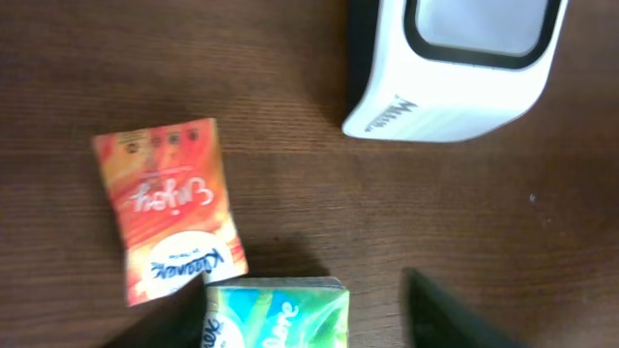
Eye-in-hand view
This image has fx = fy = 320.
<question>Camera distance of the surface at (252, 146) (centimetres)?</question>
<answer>Maybe 17.8 cm.</answer>
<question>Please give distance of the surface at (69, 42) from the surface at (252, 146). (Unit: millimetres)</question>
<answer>Roughly 108 mm.</answer>
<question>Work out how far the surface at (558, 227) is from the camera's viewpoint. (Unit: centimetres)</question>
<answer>About 22.2 cm.</answer>
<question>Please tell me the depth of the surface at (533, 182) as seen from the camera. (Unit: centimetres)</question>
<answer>22.0 cm or so.</answer>
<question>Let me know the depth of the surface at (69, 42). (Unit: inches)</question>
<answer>6.4 in from the camera.</answer>
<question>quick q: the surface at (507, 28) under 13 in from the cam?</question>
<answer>yep</answer>
